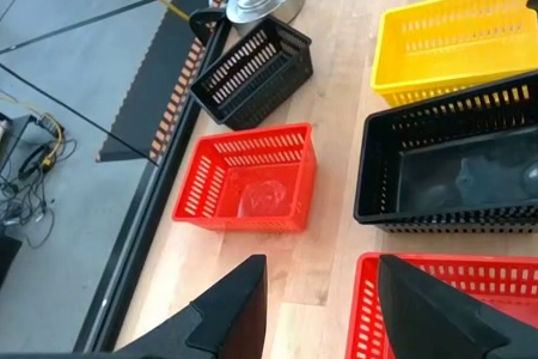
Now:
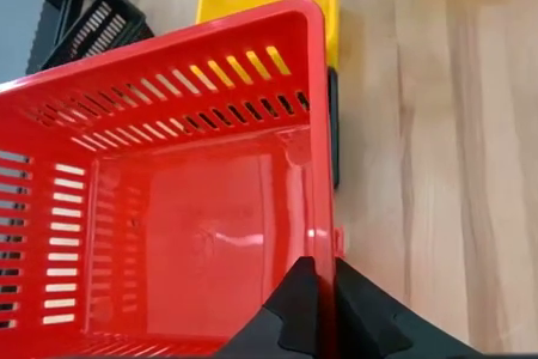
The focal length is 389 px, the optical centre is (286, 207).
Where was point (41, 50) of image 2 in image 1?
[137, 92]
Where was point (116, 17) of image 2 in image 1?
[268, 45]
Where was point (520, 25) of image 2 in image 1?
out of view
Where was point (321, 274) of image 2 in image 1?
on the gripper
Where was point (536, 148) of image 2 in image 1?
out of view
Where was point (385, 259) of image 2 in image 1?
out of view
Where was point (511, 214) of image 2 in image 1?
out of view
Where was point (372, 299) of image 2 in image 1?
on the gripper
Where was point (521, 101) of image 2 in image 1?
out of view
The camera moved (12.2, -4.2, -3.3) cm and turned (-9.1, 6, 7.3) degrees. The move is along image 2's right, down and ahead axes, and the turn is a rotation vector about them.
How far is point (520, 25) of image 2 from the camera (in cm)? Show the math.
Match in image 1: out of view, so can't triangulate
Estimated depth ~ 34.2 cm
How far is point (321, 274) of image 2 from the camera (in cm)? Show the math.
Match in image 1: it moves with the camera, so can't triangulate
Estimated depth ~ 9.3 cm
